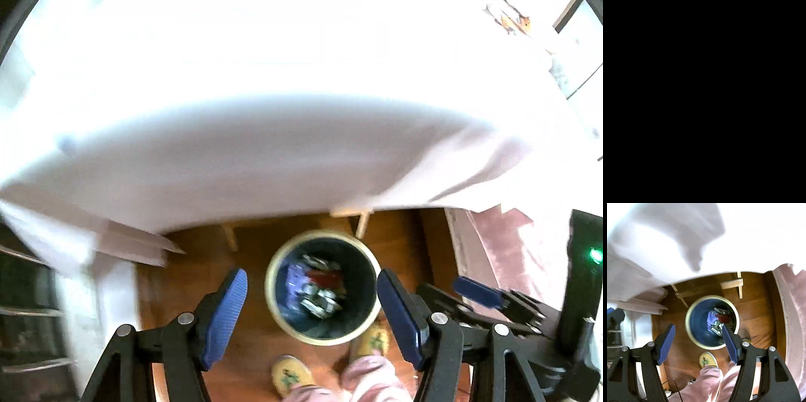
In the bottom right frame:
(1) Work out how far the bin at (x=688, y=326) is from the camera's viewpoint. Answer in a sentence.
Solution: Relative to the camera, the bin at (x=688, y=326) sits at a depth of 43cm.
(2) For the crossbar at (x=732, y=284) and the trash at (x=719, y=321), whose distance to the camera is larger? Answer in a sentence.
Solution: Between the crossbar at (x=732, y=284) and the trash at (x=719, y=321), the more distant from the lens is the trash.
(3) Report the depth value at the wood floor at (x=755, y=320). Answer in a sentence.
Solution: Relative to the camera, the wood floor at (x=755, y=320) sits at a depth of 57cm.
